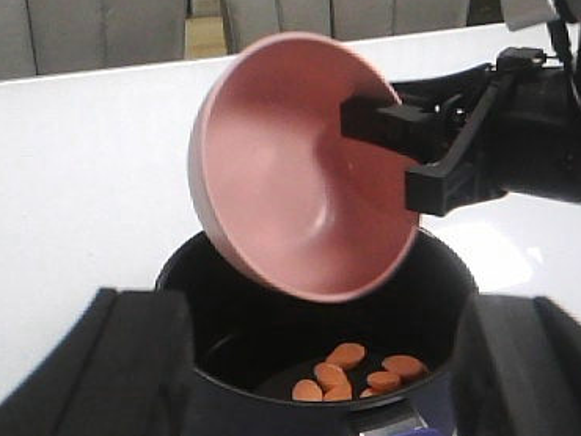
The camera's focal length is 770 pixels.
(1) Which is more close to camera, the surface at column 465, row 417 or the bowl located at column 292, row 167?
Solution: the surface at column 465, row 417
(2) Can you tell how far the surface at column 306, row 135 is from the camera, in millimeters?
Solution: about 411 mm
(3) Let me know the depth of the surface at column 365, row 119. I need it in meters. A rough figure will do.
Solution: about 0.39 m
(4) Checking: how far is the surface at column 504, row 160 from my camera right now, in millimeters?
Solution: about 343 mm
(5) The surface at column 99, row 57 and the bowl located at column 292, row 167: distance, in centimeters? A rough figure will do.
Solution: about 100 cm
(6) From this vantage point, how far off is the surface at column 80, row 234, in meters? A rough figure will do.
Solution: about 0.61 m
